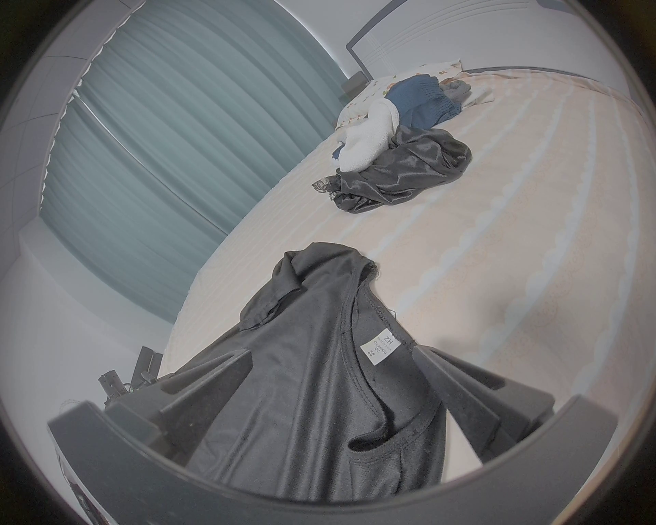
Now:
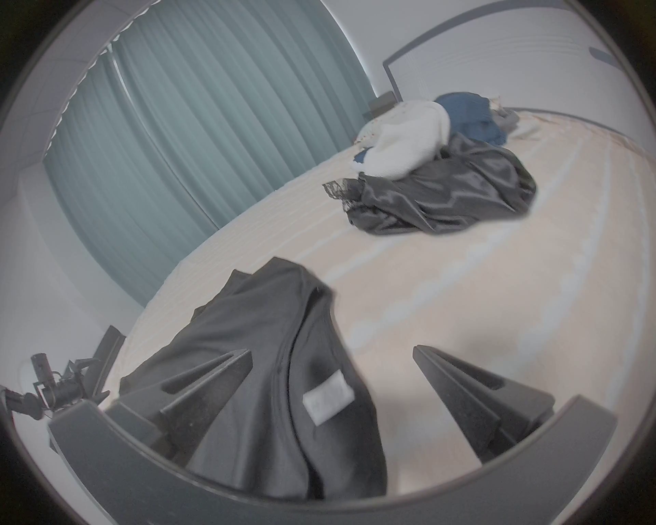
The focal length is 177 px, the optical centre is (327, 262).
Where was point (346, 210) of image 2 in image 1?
[333, 199]
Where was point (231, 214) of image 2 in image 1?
[235, 218]
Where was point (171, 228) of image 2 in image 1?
[182, 244]
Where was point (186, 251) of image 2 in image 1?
[201, 261]
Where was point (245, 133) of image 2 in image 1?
[232, 141]
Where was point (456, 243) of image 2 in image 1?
[405, 208]
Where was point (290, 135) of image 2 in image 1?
[274, 134]
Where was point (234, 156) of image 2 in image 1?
[226, 164]
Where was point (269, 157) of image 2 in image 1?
[259, 158]
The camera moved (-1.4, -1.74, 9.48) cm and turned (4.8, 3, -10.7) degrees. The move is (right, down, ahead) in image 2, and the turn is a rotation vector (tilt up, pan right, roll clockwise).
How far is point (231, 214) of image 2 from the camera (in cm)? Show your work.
Same point in image 1: (235, 218)
Lens distortion: too large to triangulate
Depth ≈ 137.5 cm
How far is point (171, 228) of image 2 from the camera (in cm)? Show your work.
Same point in image 1: (182, 244)
Lens distortion: too large to triangulate
Depth ≈ 128.0 cm
